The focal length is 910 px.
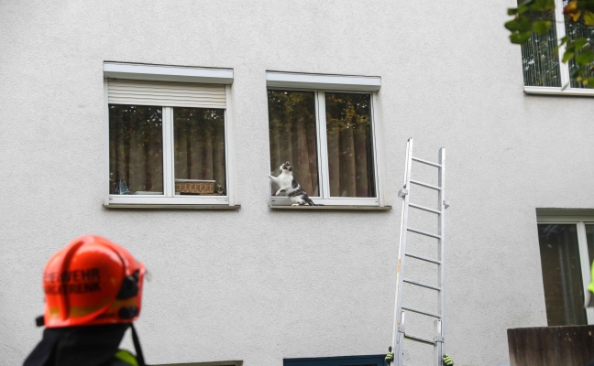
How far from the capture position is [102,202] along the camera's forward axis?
24.6 feet

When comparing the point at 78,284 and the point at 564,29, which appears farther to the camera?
the point at 564,29

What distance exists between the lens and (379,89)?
8461 millimetres

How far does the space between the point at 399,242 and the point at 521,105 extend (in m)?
1.88

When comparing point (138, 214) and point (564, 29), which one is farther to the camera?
point (564, 29)

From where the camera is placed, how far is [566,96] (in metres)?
8.94

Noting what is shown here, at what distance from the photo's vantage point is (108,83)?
7.81 metres

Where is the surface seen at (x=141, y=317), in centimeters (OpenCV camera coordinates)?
(-126, 109, 738)

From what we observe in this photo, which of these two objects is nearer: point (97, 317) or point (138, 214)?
point (97, 317)

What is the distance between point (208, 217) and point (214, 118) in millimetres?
977

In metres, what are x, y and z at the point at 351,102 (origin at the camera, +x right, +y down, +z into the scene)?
(0.51, -0.76, 8.57)

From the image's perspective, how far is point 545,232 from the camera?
898cm

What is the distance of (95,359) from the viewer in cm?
246

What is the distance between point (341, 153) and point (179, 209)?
1.73m

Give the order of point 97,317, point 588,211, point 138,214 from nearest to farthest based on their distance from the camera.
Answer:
point 97,317
point 138,214
point 588,211

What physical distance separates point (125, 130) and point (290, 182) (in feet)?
4.99

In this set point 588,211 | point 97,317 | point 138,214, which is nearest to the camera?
point 97,317

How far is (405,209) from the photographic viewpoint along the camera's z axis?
7.20 meters

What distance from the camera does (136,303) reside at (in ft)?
8.48

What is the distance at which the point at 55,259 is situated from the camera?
8.61 feet

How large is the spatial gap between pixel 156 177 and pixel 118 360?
18.0 feet

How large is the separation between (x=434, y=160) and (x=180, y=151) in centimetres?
232

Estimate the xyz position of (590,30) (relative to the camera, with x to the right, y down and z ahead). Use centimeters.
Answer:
(305, -158, 944)
